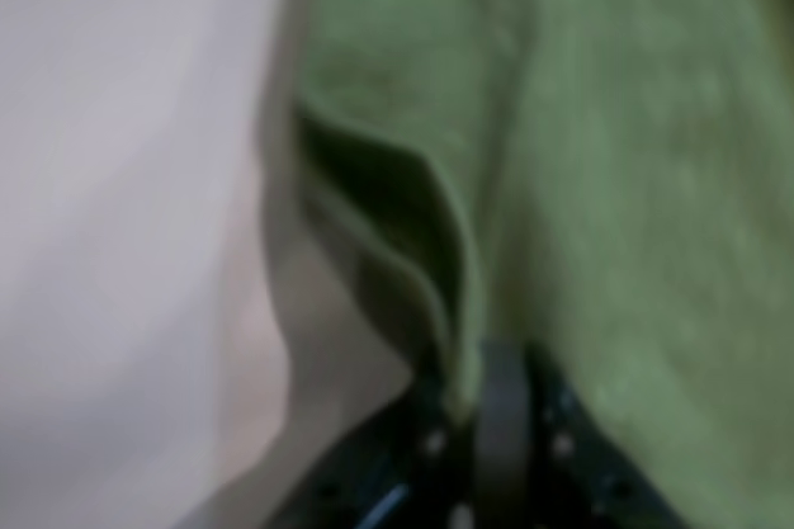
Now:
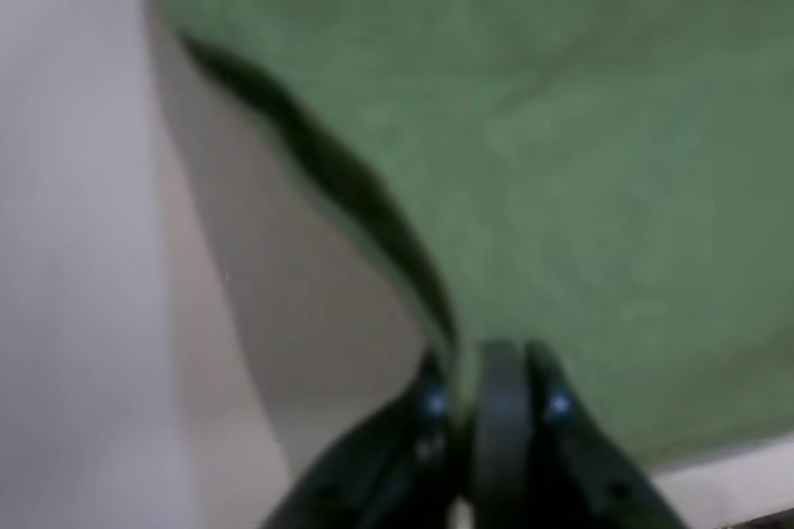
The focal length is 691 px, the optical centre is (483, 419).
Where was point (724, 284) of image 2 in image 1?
out of view
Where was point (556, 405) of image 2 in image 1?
on the gripper
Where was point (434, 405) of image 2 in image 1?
on the gripper
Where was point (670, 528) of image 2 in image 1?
on the gripper
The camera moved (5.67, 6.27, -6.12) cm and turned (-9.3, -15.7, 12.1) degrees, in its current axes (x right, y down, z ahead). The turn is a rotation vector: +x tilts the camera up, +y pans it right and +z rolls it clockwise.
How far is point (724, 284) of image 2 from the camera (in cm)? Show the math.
Match in image 1: out of view, so can't triangulate
Depth ≈ 18.2 cm
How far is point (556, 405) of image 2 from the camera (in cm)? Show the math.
Match in image 1: it moves with the camera, so can't triangulate
Depth ≈ 10.0 cm
